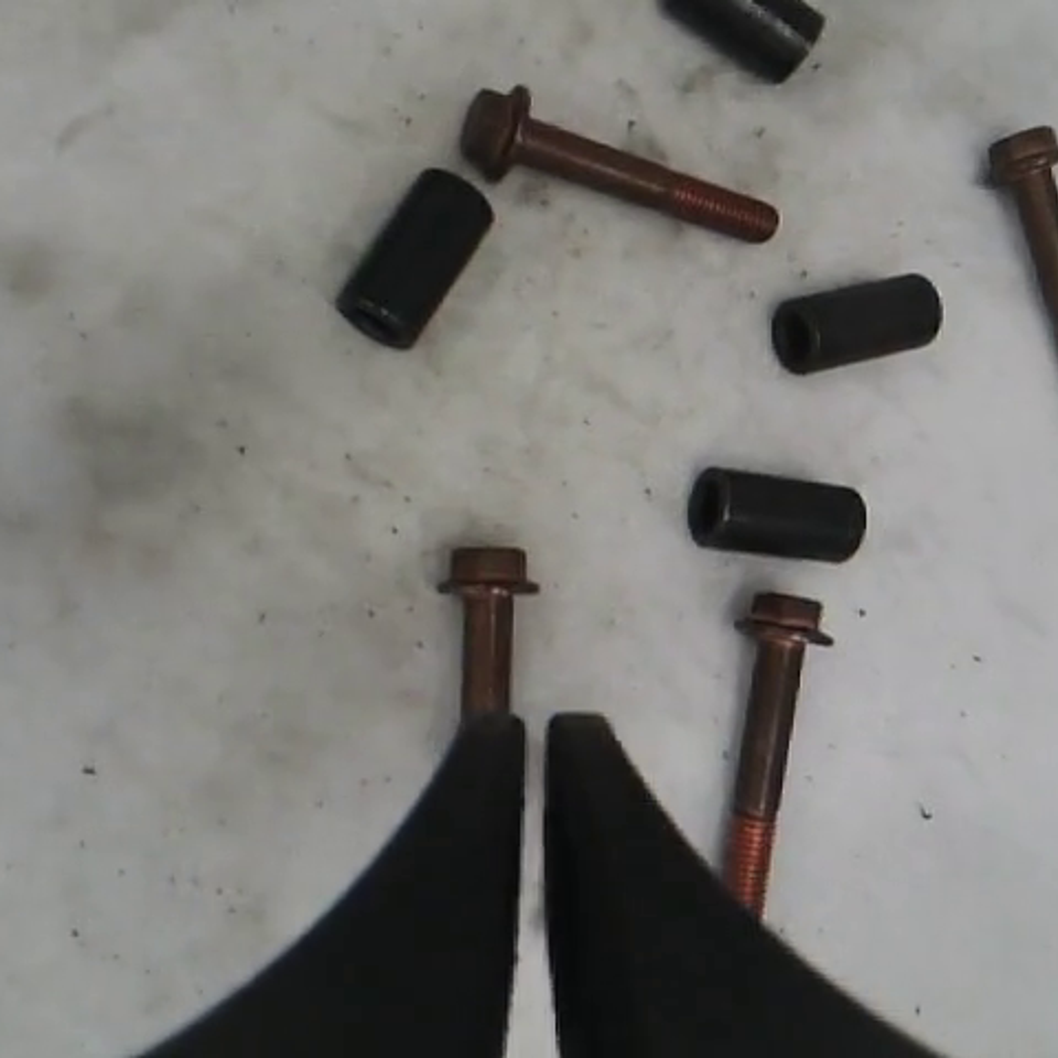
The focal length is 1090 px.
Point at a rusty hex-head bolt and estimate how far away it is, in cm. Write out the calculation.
Position in the image: (781, 622)
Endpoints: (725, 868), (794, 597)
Apparent span = sqrt((794 - 725)^2 + (868 - 597)^2) = 280 px
Physical span ≈ 5.7 cm
Depth = focal length * physical span / apparent span = 1090 * 5.7 / 280 = 22.2 cm
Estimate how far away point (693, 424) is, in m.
0.239
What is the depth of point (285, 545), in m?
0.210
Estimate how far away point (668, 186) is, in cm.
23.5
